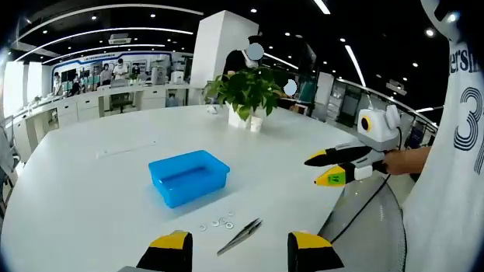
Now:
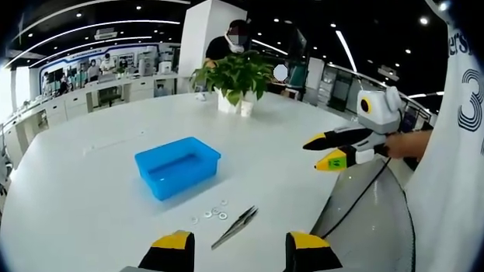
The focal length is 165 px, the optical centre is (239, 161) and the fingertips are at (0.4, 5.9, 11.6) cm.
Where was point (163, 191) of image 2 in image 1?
[174, 199]
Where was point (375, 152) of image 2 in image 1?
[373, 169]
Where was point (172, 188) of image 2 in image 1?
[183, 197]
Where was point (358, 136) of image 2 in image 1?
[358, 153]
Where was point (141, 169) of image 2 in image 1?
[153, 178]
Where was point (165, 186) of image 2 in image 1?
[176, 195]
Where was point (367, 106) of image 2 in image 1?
[367, 124]
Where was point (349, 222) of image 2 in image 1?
[349, 237]
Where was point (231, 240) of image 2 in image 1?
[236, 248]
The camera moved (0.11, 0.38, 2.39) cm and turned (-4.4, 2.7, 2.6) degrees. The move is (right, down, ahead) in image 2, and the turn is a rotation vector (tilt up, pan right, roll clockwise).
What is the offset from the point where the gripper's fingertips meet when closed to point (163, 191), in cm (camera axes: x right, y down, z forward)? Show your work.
In image 1: (174, 199)
Lens distortion: small
With the camera's turn undone = (174, 199) rotated by (4.4, -2.7, -2.6) degrees = (167, 190)
Disparity in x = 167 - 163 = 4 px, too small to triangulate
Estimated depth ≈ 27.9 cm
Right of the camera ≈ -14.0 cm
Down from the camera ≈ 5.6 cm
Offset = (right, down, depth) - fingertips = (-14.0, 5.6, 27.9) - (0.4, 5.9, 11.6) = (-14.4, -0.3, 16.3) cm
Would the fingertips close on that exact spot? no
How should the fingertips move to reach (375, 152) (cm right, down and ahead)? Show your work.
In image 1: (373, 169)
Lens distortion: noticeable, but triangulation still works here
With the camera's turn undone = (373, 169) rotated by (4.4, -2.7, -2.6) degrees = (361, 151)
Disparity in x = 361 - 375 = -14 px
Pixels from centre = 361 - 239 = 122 px
Depth = (focal length * move right - pixels from centre * move ahead) / disparity = (165 * 0.11 - 122 * 2.39) / (-14) = (18.15 - 291.58) / (-14) = -273.43 / (-14) = 19.5 cm
Right of the camera ≈ 21.7 cm
Down from the camera ≈ -1.3 cm
Offset = (right, down, depth) - fingertips = (21.7, -1.3, 19.5) - (0.4, 5.9, 11.6) = (21.3, -7.2, 7.9) cm
Would the fingertips close on that exact spot? no
